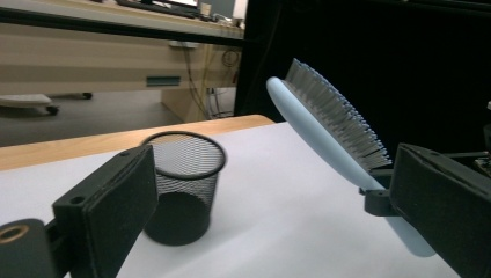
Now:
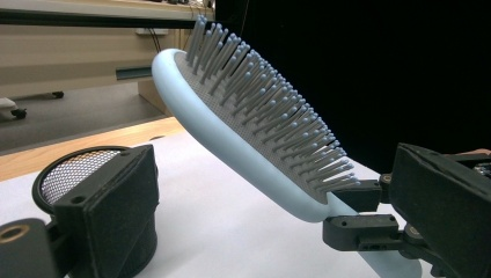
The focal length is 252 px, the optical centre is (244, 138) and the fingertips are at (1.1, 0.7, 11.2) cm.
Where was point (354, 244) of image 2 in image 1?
[388, 211]
